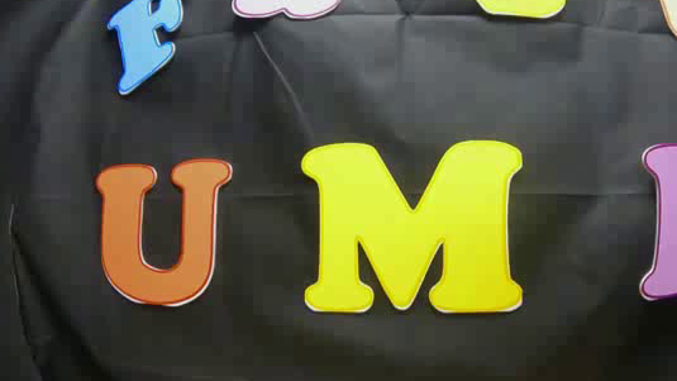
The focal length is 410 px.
Input: How far does the camera sit from point x=348, y=161? Answer in a sentence.
Output: From where the picture was taken, point x=348, y=161 is about 23.5 inches away.
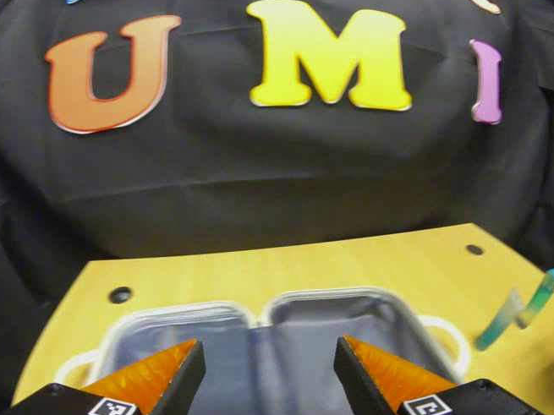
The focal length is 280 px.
Input: How far does the camera sit from the table seen at x=326, y=261? Answer in a sentence.
Output: From where the picture was taken, the table seen at x=326, y=261 is about 21.0 inches away.
